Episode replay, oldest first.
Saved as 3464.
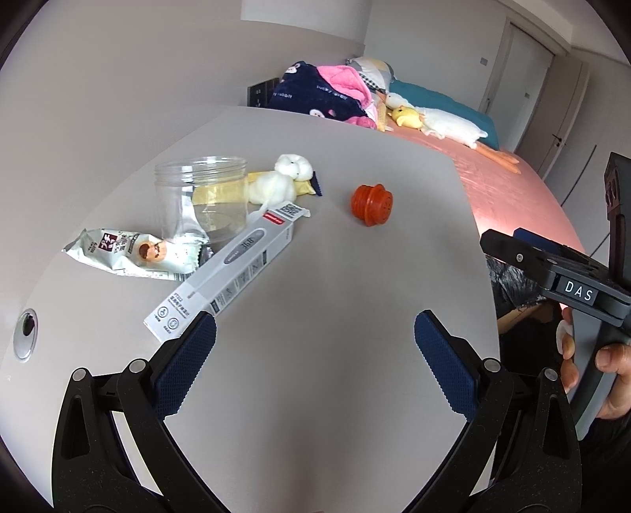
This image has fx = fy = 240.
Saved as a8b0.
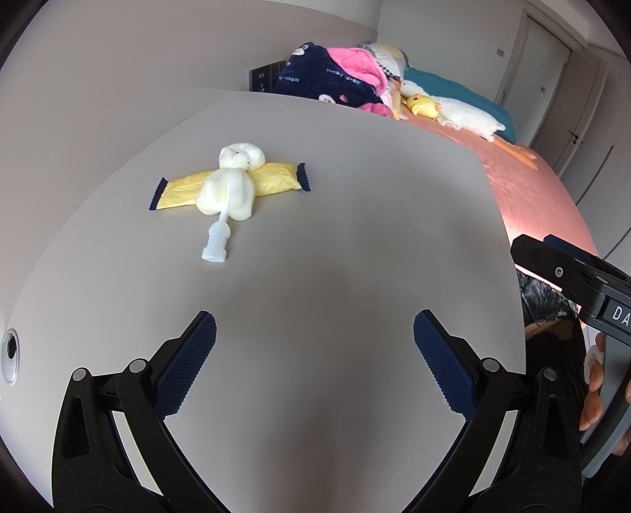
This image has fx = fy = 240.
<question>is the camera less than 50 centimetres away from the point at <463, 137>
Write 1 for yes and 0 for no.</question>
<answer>0</answer>
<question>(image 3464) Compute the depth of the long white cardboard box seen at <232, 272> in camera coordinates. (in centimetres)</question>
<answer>16.5 centimetres</answer>
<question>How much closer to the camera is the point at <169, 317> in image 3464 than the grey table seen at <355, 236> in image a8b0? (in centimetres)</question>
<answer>6.2 centimetres</answer>
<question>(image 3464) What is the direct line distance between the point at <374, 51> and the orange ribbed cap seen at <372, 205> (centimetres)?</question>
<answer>293.7 centimetres</answer>
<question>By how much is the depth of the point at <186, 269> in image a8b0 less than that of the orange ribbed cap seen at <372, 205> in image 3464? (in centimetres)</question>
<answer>6.4 centimetres</answer>
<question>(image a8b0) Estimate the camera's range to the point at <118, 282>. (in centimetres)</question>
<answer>14.6 centimetres</answer>
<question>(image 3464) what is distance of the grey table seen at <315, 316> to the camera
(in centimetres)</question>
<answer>18.1 centimetres</answer>
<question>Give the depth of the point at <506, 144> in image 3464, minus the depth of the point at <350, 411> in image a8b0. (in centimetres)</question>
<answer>281.9 centimetres</answer>
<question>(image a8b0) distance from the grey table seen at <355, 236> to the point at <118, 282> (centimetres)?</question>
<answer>20.0 centimetres</answer>
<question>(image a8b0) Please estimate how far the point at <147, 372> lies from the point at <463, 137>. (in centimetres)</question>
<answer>159.2 centimetres</answer>
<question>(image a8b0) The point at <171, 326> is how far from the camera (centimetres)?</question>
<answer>13.6 centimetres</answer>
